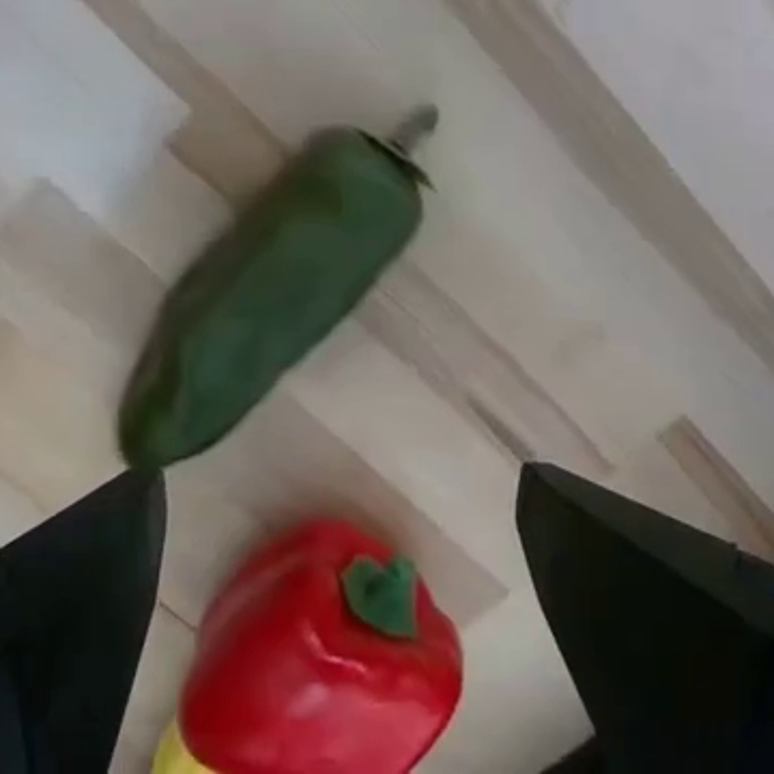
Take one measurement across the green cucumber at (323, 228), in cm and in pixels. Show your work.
Actual size ≈ 13.4 cm
Edges: (119, 433), (438, 114)
Size in pixels = √((438 - 119)² + (433 - 114)²) = 451 px
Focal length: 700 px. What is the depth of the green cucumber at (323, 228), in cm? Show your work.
Distance = focal length × actual size / size in pixels = 700 × 13.4 / 451 = 20.8 cm
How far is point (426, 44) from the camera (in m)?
0.19
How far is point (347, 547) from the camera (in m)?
0.23
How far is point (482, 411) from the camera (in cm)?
23.4
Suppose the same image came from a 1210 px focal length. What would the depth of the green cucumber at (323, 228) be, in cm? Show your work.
Distance = focal length × actual size / size in pixels = 1210 × 13.4 / 451 = 36.0 cm
